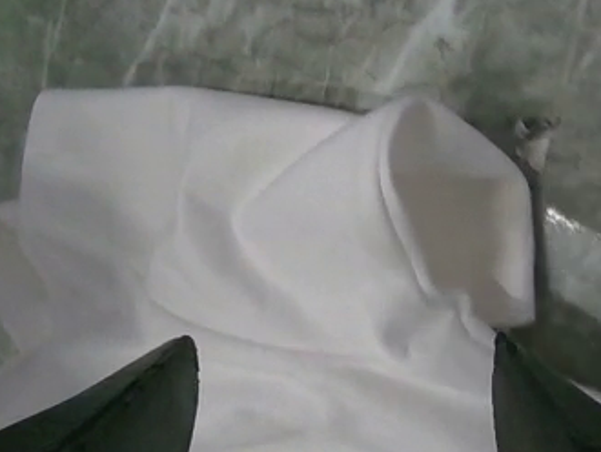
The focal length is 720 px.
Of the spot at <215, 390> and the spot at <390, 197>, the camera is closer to the spot at <390, 197>.
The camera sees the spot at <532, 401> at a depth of 105 mm.
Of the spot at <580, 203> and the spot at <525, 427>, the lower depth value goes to the spot at <525, 427>.
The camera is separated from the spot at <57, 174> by 319 mm.
